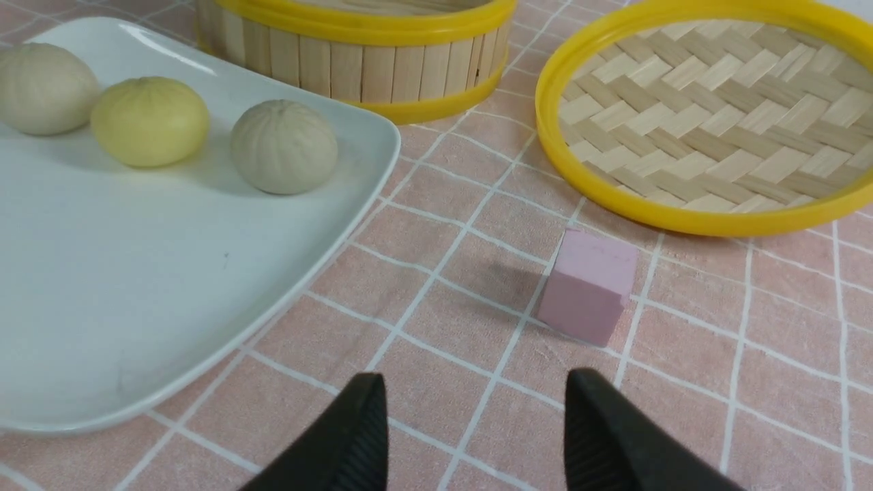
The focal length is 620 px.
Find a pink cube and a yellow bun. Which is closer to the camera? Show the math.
Pink cube: pixel (586, 295), depth ≈ 27.0 cm
Yellow bun: pixel (150, 114), depth ≈ 30.2 cm
Comparison: 27.0 < 30.2
Answer: pink cube
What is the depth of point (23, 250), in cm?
27.4
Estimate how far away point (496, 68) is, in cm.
43.4
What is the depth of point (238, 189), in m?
0.32
